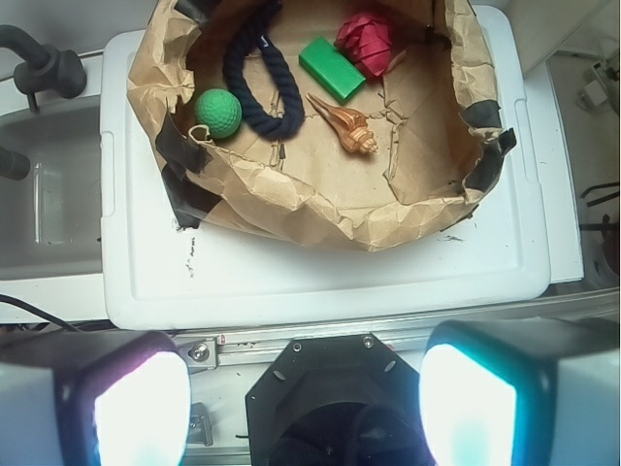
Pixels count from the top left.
Operator: Report the depth value at the surface at <23, 190>.
Robot: I'd estimate 14 inches.
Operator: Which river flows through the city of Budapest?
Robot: The Danube
Operator: Is it the paper basket seen at <291, 209> or the surface at <425, 147> that's closer to the camera?
Robot: The paper basket seen at <291, 209> is closer to the camera.
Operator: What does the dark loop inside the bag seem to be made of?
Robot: It seems to be made of thick twisted rope.
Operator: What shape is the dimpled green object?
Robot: It is round, like a ball.
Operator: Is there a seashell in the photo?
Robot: Yes, there is a spiral seashell in the photo.
Operator: Please report the distance between the lens and the surface at <423, 20>.
Robot: 10 inches from the camera.
